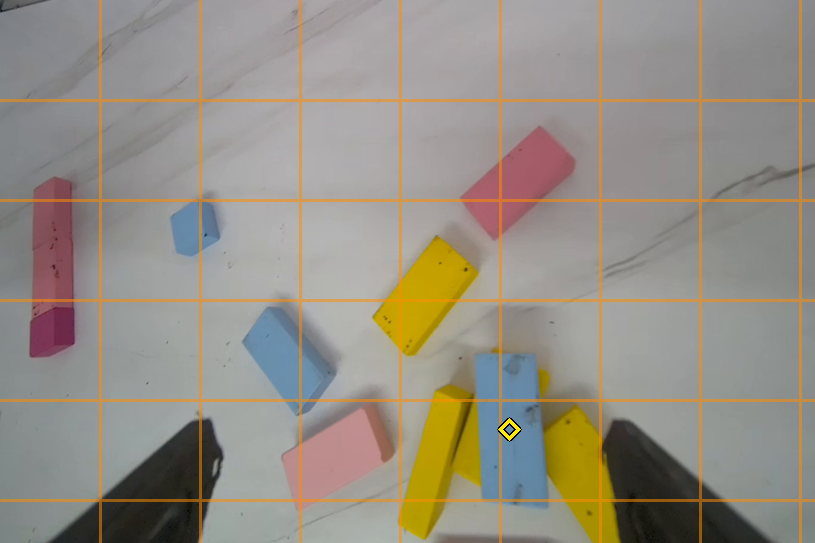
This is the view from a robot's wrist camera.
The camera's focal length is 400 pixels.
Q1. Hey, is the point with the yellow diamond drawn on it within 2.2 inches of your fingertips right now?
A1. no

